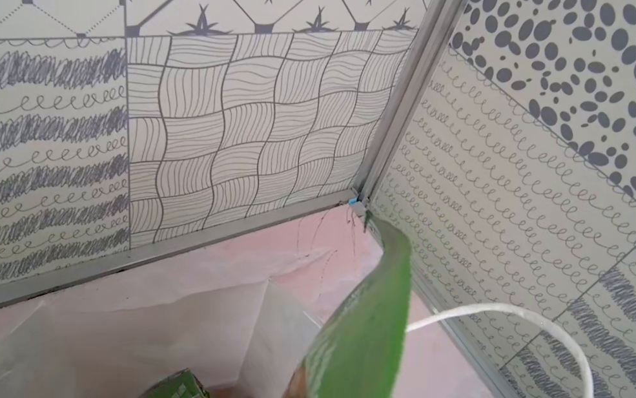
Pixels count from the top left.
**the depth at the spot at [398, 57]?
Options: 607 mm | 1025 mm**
607 mm

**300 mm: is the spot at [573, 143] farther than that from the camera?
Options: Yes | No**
Yes

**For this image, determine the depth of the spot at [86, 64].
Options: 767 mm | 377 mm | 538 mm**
377 mm

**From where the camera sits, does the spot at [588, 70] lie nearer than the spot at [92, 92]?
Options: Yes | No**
No

